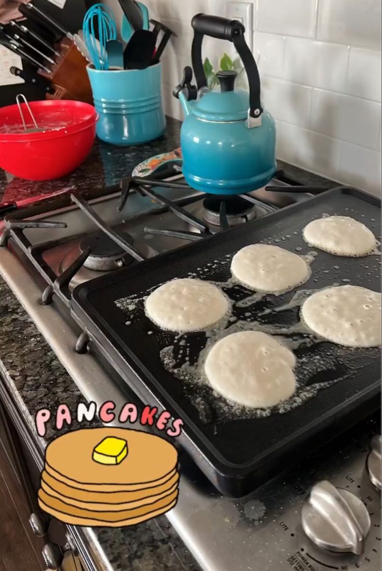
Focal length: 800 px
Operator: Find the depth of the knife block. (in meters)
Robot: Roughly 1.77 m from the viewpoint.
Operator: Calculate the distance from the black spatula near 139,50 to the point at 57,55. (in meters)
Robot: That's roughly 0.25 m.
Operator: The teal whisk vs the point at 363,344: is the first one nearer the camera? (yes/no)
Robot: No.
